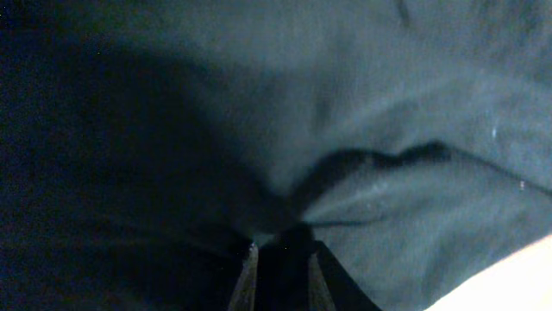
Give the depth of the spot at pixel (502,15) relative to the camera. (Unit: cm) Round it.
About 11 centimeters from the camera.

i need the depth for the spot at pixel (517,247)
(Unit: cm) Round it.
Somewhere near 13 centimeters.

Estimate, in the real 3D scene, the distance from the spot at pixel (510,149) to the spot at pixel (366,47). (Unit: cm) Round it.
Best guess: 9 centimeters.

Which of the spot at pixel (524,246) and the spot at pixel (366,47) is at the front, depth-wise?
That's the spot at pixel (366,47).

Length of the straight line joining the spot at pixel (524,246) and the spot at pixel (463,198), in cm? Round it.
Looks like 5 centimeters.

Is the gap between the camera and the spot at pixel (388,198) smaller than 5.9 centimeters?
no

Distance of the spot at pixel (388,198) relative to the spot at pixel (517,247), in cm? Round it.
Straight line: 8 centimeters.

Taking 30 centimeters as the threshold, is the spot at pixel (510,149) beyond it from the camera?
no

